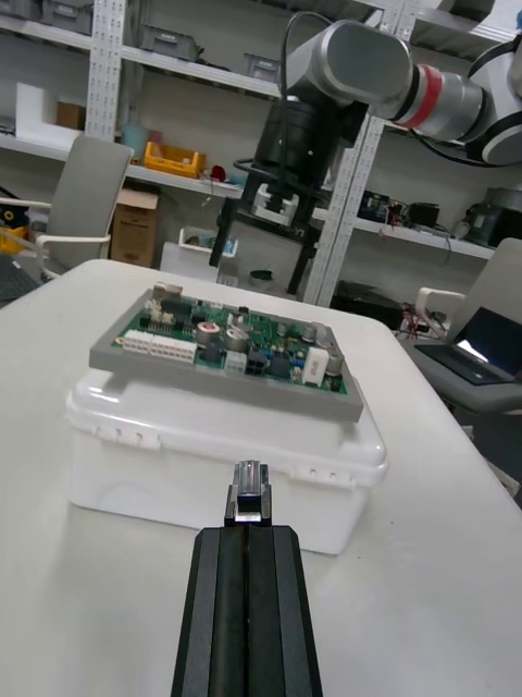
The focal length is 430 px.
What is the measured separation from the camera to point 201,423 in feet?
1.01

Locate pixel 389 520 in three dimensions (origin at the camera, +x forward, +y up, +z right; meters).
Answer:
(0.416, -0.170, 0.130)

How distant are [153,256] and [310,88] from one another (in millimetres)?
2416

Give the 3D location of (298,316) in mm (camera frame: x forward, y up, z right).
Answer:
(950, 68, 91)

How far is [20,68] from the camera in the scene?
246.1 cm

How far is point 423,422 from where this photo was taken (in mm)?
629

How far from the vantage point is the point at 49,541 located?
0.31m

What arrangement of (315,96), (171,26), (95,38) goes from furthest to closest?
(171,26), (95,38), (315,96)

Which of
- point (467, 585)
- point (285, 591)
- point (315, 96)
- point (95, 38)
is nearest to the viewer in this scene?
point (285, 591)

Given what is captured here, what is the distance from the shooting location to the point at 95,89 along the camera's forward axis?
7.302ft

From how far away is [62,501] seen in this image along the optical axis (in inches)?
13.73

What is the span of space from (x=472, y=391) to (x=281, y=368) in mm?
1356

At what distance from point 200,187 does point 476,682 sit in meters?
2.48

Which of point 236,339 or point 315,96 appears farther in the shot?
point 315,96

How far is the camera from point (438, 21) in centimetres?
209.7

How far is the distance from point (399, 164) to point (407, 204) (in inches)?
10.21

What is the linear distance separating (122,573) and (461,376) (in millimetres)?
1493

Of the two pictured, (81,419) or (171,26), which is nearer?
(81,419)

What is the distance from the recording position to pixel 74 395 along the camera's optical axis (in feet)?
1.03

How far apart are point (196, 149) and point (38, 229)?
109.7 cm

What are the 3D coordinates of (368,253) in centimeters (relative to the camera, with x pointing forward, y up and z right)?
(291.0, 64.0, 75.5)

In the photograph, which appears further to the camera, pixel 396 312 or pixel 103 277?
pixel 396 312

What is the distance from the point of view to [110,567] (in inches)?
11.97
